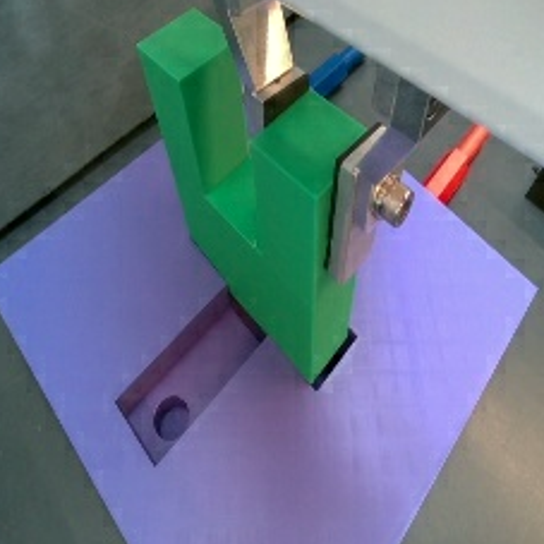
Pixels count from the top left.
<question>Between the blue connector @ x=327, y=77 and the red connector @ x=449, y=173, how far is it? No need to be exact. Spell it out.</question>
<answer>Five inches.</answer>
